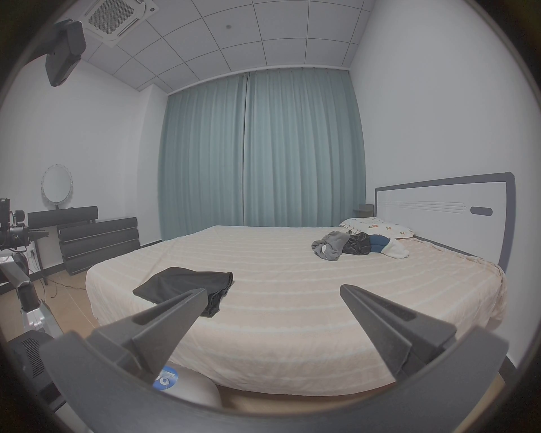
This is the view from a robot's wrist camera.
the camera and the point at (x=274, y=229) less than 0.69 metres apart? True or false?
false
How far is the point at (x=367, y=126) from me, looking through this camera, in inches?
Maybe 60.4 inches.
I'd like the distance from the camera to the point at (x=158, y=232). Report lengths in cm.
About 219.4 centimetres.
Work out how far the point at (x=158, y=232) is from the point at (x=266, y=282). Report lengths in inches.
Just about 102.0 inches.
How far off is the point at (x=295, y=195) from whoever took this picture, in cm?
About 188.1 centimetres from the camera.
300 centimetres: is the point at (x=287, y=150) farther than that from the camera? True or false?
false
